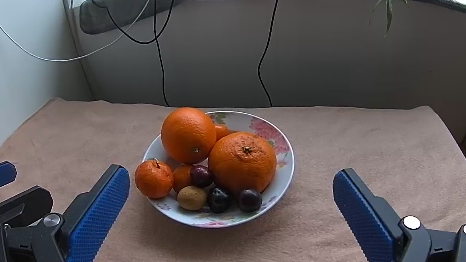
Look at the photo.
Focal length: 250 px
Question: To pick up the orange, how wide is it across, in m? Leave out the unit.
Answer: 0.064

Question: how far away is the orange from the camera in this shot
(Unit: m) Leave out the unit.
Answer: 0.259

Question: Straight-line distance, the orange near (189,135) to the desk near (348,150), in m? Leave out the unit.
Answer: 0.214

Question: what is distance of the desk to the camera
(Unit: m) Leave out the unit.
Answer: 0.305

